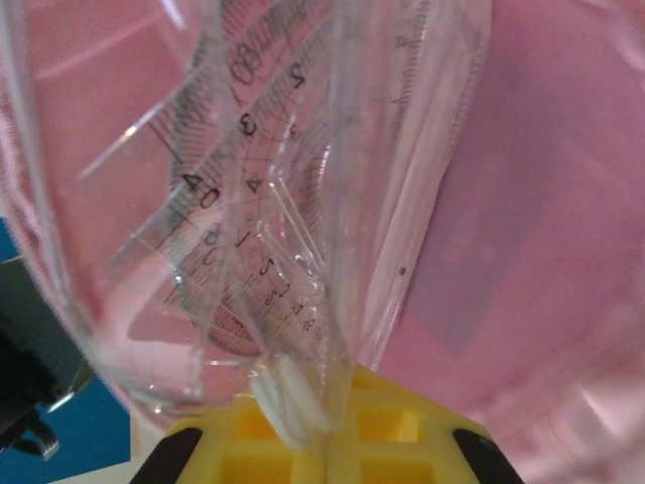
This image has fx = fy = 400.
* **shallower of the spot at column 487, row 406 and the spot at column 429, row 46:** spot at column 429, row 46
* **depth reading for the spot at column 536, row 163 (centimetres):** 21.8
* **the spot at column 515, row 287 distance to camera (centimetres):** 22.9
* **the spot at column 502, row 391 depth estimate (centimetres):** 23.7
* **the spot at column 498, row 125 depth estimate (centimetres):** 22.6
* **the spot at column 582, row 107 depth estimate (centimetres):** 20.4
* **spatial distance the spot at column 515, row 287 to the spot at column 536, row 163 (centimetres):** 7.1
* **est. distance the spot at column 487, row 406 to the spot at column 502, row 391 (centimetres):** 1.5
